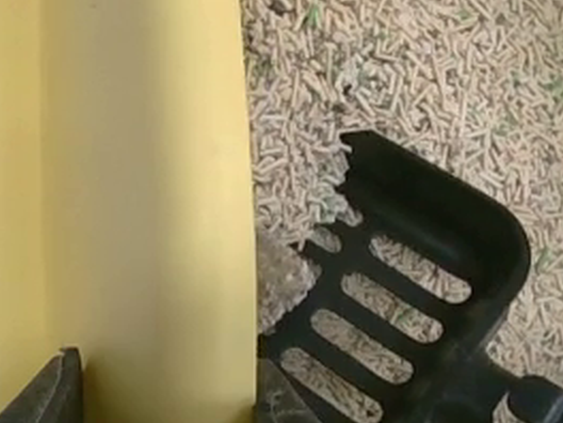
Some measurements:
Guess how far pixel 139,302 is from the lens. Round it. Tell me briefly. Pixel 139,302 lies at roughly 12 centimeters from the camera.
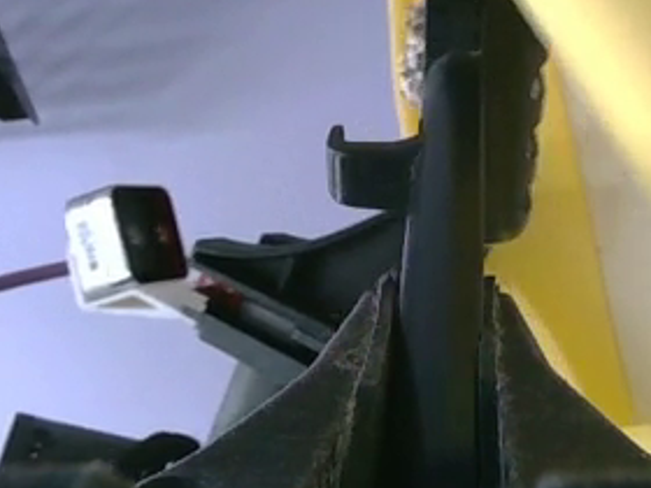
Guess how far pixel 5,10 is from the lens. Round it. Tell me briefly. Pixel 5,10 lies at roughly 88 centimeters from the camera.
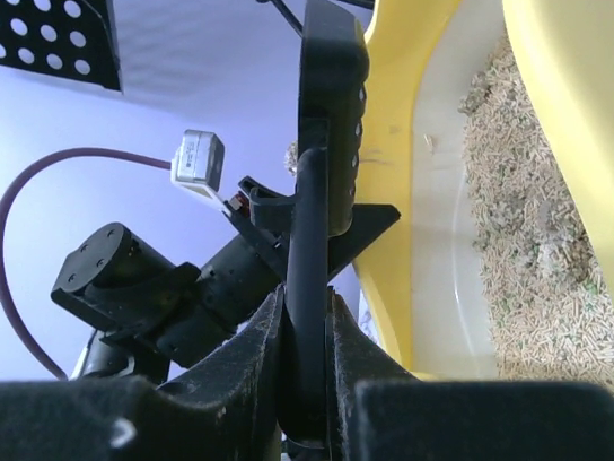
Guess how far pixel 404,347 is from the lens. Round it. Tell me briefly. Pixel 404,347 lies at roughly 34 centimeters from the camera.
